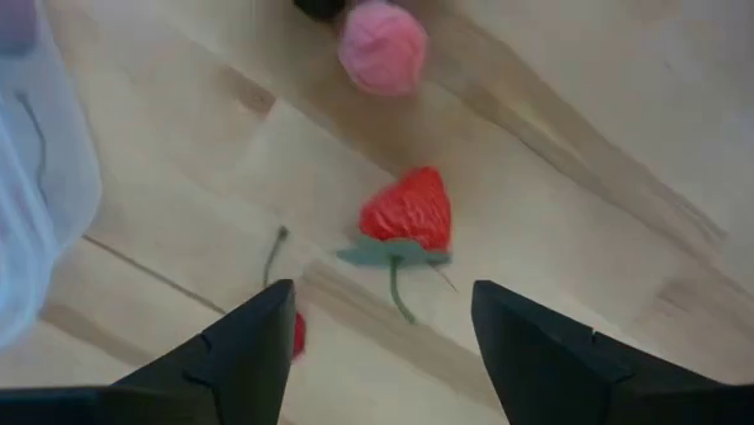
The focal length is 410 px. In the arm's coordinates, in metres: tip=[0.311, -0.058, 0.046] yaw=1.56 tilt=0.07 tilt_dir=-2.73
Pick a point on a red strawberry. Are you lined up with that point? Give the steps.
Red strawberry: pixel (404, 222)
Spot straight below the gripper: (391, 253)
Gap right in the image ≈ 0.004 m
Gap up in the image ≈ 0.012 m
Image right, in the arm's axes = (cos(yaw), sin(yaw)) = (cos(1.56), sin(1.56)) = (0.011, 1.000)
Image up, in the arm's axes = (-sin(yaw), cos(yaw)) = (-1.000, 0.011)
Move = gap right · image right + gap up · image up = 0.004 · (0.011, 1.000) + 0.012 · (-1.000, 0.011) = (-0.012, 0.004) m
Target = tip + move = (0.311, -0.058) + (-0.012, 0.004) = (0.299, -0.054) m
Length of the move = √((-0.012)² + 0.004²) = 0.013 m
Lined up (within 0.02 m)? 0.013 < 0.02, so yes
